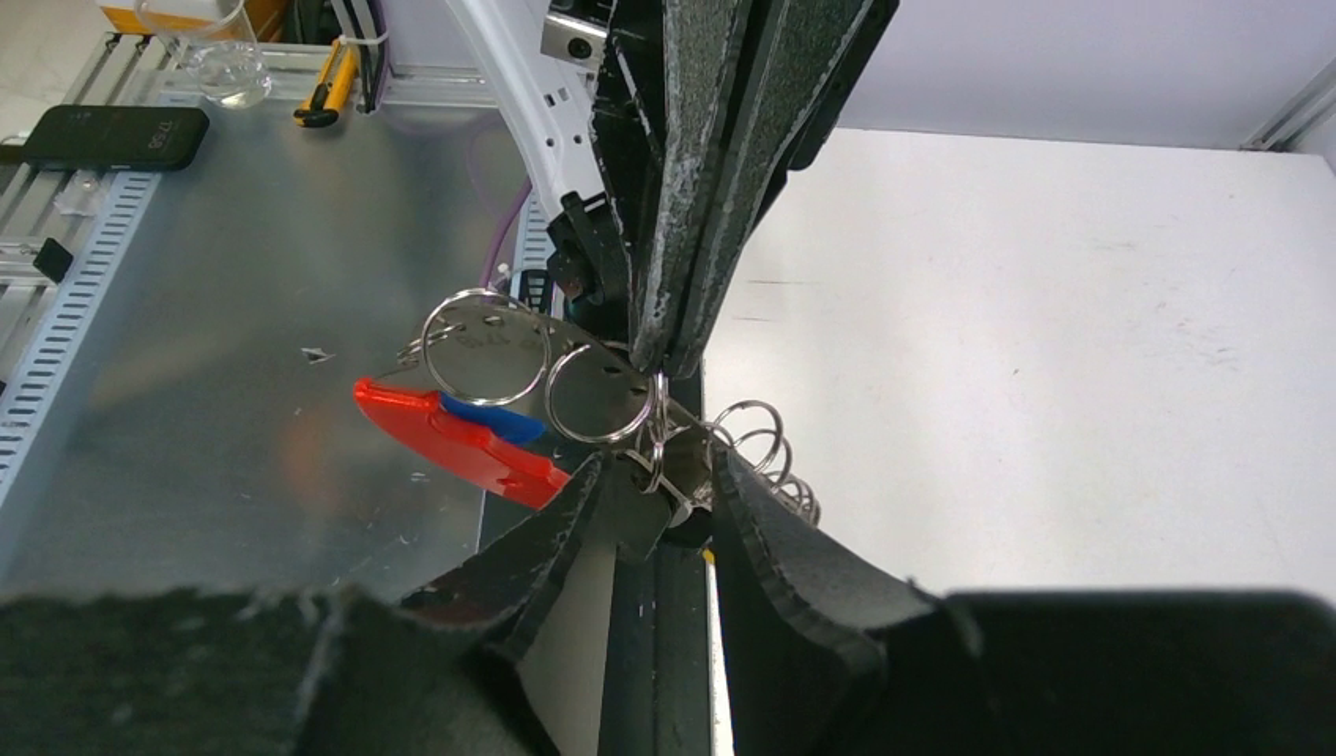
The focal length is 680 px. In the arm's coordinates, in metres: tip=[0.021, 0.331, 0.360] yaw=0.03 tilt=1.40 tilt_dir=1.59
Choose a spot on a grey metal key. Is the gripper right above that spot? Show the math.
Grey metal key: pixel (638, 517)
Going straight down, the gripper lands at: (660, 483)
Error right in the picture ≈ -0.004 m
Error up in the picture ≈ -0.007 m
Picture right, in the arm's axes = (cos(yaw), sin(yaw)) = (cos(0.03), sin(0.03)) = (1.000, 0.030)
Picture up, in the arm's axes = (-sin(yaw), cos(yaw)) = (-0.030, 1.000)
Move = error right × picture right + error up × picture up = -0.004 × (1.000, 0.030) + (-0.007) × (-0.030, 1.000) = (-0.004, -0.007) m
New position = tip + move = (0.021, 0.331) + (-0.004, -0.007) = (0.017, 0.324) m
Distance to move = √((-0.004)² + (-0.007)²) = 0.008 m
Lined up (within 0.02 m)? 0.008 < 0.02, so yes
